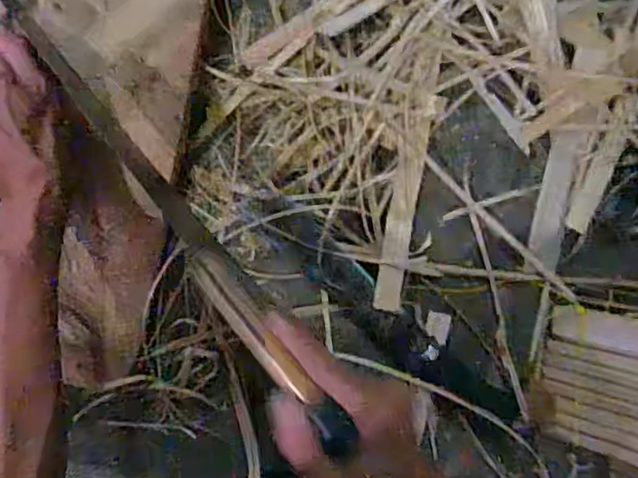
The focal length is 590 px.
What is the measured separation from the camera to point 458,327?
54.0 centimetres

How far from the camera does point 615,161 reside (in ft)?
1.748

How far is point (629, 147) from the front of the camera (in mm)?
529

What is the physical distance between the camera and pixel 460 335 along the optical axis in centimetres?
54.0

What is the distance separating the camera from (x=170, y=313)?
502 mm

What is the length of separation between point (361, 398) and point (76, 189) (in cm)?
29.8

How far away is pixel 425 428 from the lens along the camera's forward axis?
54.1 cm

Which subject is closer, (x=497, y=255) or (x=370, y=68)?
(x=370, y=68)

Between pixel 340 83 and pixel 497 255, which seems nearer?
pixel 340 83

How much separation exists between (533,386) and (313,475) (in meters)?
0.296

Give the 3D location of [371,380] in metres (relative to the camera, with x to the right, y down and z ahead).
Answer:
(0.047, 0.127, 0.529)

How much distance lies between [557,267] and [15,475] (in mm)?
461

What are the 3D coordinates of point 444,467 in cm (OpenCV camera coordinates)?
(11.6, 21.1, 54.3)

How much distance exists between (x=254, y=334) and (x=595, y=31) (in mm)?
408

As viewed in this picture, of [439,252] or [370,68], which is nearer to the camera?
[370,68]

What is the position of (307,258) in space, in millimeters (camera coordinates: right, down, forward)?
(-10, 17, 520)

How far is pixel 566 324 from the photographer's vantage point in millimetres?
540

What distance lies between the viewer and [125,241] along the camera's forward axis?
0.480m

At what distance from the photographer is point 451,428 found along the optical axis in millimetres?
548

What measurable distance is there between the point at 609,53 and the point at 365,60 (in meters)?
0.219

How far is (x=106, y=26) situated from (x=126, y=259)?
17.9cm
